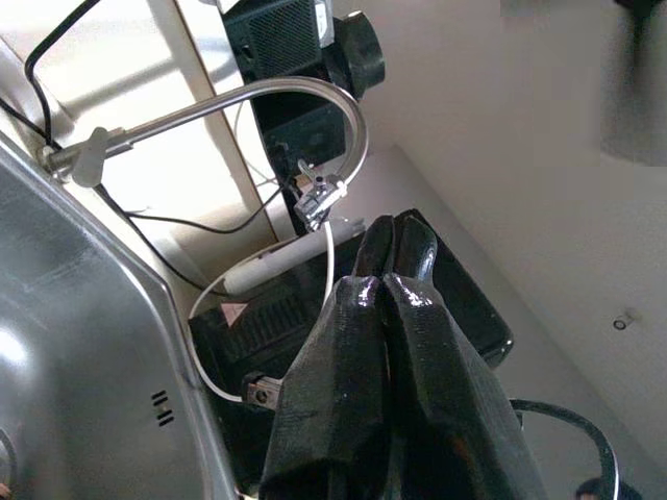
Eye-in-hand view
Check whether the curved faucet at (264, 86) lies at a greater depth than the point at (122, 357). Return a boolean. false
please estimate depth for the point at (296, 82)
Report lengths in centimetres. 47.6 centimetres
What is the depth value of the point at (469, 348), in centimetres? 7.1 centimetres
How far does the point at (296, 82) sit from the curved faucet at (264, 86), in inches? 1.5 inches
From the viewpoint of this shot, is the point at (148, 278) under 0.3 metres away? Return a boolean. false
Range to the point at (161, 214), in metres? 0.673 metres
